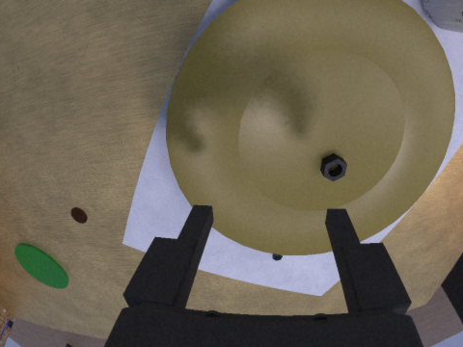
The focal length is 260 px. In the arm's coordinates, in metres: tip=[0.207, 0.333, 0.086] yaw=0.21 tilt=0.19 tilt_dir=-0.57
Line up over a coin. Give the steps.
Coin: at (78, 215)
Spot straight below the gripper: (259, 159)
Offset right in the image ≈ -0.193 m
Offset up in the image ≈ -0.057 m
Image right, in the arm's axes = (cos(yaw), sin(yaw)) = (cos(0.21), sin(0.21)) = (0.978, 0.208)
Image up, in the arm's axes = (-sin(yaw), cos(yaw)) = (-0.208, 0.978)
Move = offset right · image right + offset up · image up = -0.193 · (0.978, 0.208) + (-0.057) · (-0.208, 0.978) = (-0.177, -0.096) m
Goal = tip + move = (0.207, 0.333) + (-0.177, -0.096) = (0.030, 0.237) m
Length of the move = √((-0.177)² + (-0.096)²) = 0.201 m
Lined up before the move (within 0.02 m)? 0.201 ≥ 0.02, so no
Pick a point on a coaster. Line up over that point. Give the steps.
Coaster: at (40, 266)
Spot straight below the gripper: (259, 159)
Offset right in the image ≈ -0.325 m
Offset up in the image ≈ -0.158 m
Image right, in the arm's axes = (cos(yaw), sin(yaw)) = (cos(0.21), sin(0.21)) = (0.978, 0.208)
Image up, in the arm's axes = (-sin(yaw), cos(yaw)) = (-0.208, 0.978)
Move = offset right · image right + offset up · image up = -0.325 · (0.978, 0.208) + (-0.158) · (-0.208, 0.978) = (-0.285, -0.222) m
Goal = tip + move = (0.207, 0.333) + (-0.285, -0.222) = (-0.078, 0.111) m
Length of the move = √((-0.285)² + (-0.222)²) = 0.361 m
Lined up before the move (within 0.02 m)? 0.361 ≥ 0.02, so no
